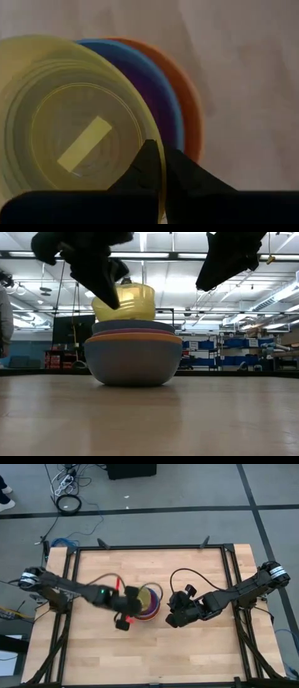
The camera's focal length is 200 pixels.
camera depth of the surface at (289,53) - 22.0 cm
sensor-to-yellow bowl located at (48,130) distance - 14.3 cm
distance from the yellow bowl located at (48,130) to the surface at (48,138) - 0.6 cm
measured depth of the surface at (26,60) - 12.2 cm
